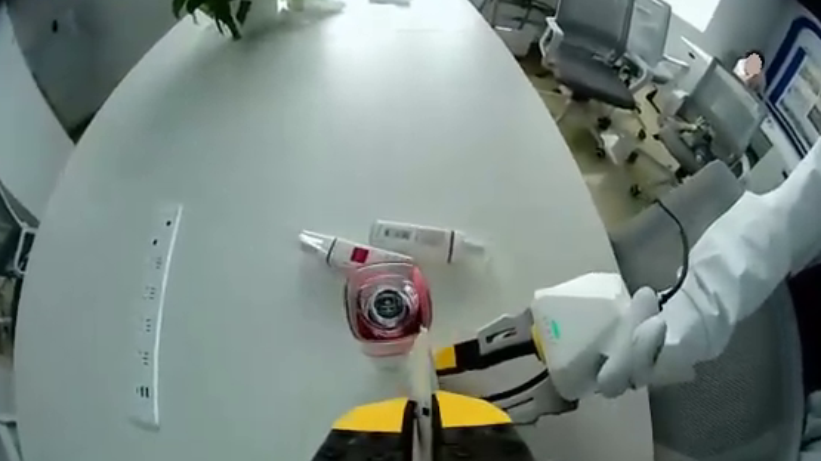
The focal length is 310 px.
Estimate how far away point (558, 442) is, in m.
0.25
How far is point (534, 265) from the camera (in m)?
0.34
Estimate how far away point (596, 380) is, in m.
0.13
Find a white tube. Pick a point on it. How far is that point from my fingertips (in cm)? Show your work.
Where the fingertips would meet: at (415, 372), depth ≈ 12.4 cm
White tube: at (431, 244), depth ≈ 30.8 cm
Ahead = object depth - fingertip depth = 30.8 - 12.4 = 18.4 cm
Right of the fingertips ≈ 1.2 cm
Down from the fingertips ≈ -5.8 cm
Distance = sqrt(ahead^2 + right^2 + down^2) = sqrt(18.4^2 + 1.2^2 + (-5.8)^2) = 19.3 cm
